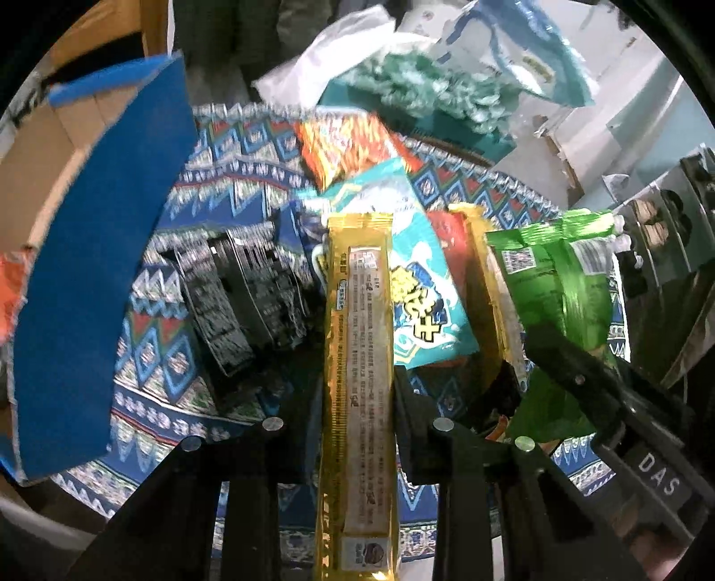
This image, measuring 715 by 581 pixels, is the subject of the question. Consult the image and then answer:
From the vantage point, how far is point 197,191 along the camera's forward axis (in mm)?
199

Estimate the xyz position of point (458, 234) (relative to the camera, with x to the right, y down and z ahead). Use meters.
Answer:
(0.096, -0.062, 0.239)

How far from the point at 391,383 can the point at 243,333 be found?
3.57 inches

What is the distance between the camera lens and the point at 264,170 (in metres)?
0.205

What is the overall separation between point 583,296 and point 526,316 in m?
0.032

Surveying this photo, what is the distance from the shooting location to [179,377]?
14.7cm

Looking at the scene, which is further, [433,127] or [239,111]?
[433,127]

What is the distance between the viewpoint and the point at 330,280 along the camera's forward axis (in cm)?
13.6

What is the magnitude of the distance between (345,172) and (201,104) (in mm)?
572

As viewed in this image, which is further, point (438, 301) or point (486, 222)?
point (486, 222)

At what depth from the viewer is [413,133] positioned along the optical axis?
0.374 meters

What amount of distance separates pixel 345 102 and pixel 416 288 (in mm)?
312

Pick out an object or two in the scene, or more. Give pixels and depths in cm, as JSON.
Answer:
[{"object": "orange bag", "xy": [349, 148], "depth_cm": 19.8}, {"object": "teal bag", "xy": [411, 277], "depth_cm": 18.1}, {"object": "long gold snack pack", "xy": [357, 357], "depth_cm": 11.3}, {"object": "black pack", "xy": [241, 291], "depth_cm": 15.1}]

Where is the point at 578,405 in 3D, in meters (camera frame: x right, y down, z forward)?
(0.108, 0.050, 0.093)

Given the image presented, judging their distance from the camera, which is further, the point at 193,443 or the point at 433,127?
the point at 433,127

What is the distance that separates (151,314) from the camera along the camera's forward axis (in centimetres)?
16.4

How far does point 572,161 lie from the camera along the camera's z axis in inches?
44.91

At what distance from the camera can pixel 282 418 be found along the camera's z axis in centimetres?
8.4
